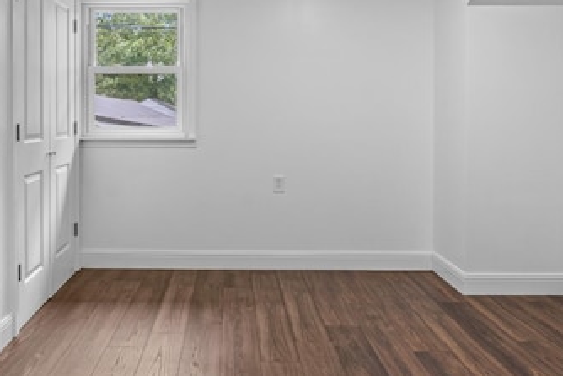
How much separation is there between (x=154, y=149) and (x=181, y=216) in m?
0.56

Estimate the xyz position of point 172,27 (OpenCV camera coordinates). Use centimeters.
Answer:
(-85, -125, 454)

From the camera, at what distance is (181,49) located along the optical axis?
4.53 m

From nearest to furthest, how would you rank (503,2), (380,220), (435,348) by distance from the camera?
(435,348), (503,2), (380,220)

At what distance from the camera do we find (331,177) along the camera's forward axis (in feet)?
15.5

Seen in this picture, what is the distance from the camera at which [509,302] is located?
4080mm

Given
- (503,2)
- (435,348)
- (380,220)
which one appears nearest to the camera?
(435,348)

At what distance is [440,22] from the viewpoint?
4503 mm

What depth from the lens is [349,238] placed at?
15.7ft

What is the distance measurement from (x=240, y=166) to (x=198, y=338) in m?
1.71

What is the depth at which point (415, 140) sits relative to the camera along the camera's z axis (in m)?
4.74

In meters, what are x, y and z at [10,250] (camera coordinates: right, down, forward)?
(-1.41, 0.33, 3.04)

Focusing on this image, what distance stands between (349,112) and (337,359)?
2194 mm

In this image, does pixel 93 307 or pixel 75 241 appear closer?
pixel 93 307

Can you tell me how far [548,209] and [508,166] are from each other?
1.34 feet

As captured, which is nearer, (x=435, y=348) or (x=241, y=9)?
(x=435, y=348)

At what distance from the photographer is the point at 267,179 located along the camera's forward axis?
15.3 feet

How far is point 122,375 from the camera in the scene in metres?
2.75

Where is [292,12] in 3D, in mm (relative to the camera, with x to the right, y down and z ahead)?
(80, -1351, 4559)

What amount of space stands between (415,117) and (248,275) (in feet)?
5.77

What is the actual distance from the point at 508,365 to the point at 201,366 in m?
1.46

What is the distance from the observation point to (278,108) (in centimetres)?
463

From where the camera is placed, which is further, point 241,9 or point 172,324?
point 241,9
